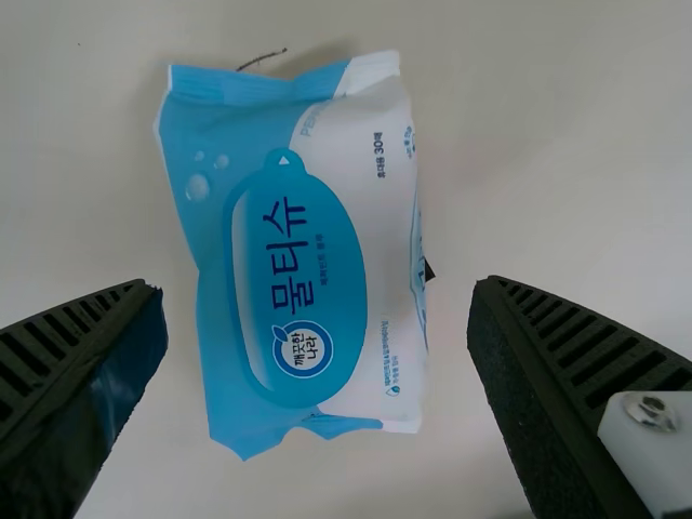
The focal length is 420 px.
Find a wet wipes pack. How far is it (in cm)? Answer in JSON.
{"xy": [292, 173], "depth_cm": 12.4}
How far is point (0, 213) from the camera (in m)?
0.181
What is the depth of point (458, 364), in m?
0.193
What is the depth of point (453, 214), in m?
0.180
